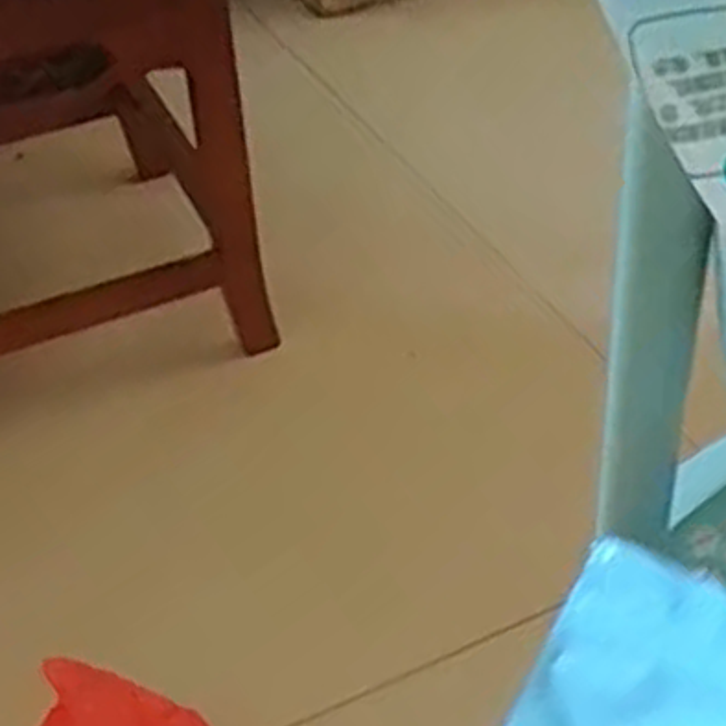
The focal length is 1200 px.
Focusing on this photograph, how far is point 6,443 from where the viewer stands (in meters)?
1.162

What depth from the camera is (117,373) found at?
1186 millimetres

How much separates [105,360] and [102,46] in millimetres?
310

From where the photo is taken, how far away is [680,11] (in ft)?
0.765

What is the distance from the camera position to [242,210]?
45.23 inches

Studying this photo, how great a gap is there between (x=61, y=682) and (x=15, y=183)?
83.4 cm

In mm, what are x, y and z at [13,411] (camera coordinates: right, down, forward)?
(-339, 48, 1164)

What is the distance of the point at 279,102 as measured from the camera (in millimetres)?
1593

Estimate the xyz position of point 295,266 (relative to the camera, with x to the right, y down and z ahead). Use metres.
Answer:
(-0.077, -0.110, 1.372)

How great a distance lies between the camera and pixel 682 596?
0.394m

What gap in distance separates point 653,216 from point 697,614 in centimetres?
13.0

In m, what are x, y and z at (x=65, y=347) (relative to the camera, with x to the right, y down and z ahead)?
(-0.286, -0.015, 1.155)

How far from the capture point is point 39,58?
3.330 feet

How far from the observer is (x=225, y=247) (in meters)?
1.160

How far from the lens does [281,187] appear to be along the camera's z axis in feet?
4.533

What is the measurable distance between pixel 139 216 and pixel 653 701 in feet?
4.171

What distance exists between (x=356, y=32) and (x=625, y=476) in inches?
58.78
